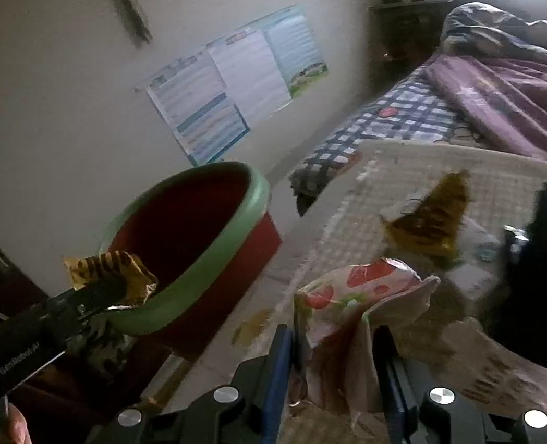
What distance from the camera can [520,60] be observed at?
0.974 metres

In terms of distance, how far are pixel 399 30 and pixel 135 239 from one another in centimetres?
287.8

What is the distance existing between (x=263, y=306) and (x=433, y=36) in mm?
2839

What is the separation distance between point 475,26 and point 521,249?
165.8cm

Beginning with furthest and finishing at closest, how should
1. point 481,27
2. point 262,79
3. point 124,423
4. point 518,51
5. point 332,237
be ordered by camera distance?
1. point 262,79
2. point 481,27
3. point 518,51
4. point 332,237
5. point 124,423

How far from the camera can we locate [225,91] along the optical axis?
5.396ft

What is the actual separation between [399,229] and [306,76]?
2.030 meters

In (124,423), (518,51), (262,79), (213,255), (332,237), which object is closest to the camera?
(124,423)

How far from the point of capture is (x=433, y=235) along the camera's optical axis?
0.188 meters

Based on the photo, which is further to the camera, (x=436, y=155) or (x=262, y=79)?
(x=262, y=79)

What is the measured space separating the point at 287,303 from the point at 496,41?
1559 mm

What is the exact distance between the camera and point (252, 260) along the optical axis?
1.050 ft

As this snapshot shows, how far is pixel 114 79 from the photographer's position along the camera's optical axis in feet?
4.094

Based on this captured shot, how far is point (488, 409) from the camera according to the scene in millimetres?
120

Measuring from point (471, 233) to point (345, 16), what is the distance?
245.5cm

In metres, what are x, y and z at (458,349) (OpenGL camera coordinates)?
(0.101, -0.070, -0.146)

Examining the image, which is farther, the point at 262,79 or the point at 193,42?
the point at 262,79

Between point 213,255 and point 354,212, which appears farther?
point 354,212

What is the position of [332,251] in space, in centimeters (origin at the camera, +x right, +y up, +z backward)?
(5.4, -2.7, -29.1)

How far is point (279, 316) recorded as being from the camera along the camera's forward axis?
0.264 metres

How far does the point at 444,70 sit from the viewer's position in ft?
3.818

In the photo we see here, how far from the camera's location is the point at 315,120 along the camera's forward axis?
6.936 feet

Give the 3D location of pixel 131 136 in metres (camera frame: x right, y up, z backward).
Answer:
(-0.682, 0.412, -1.380)
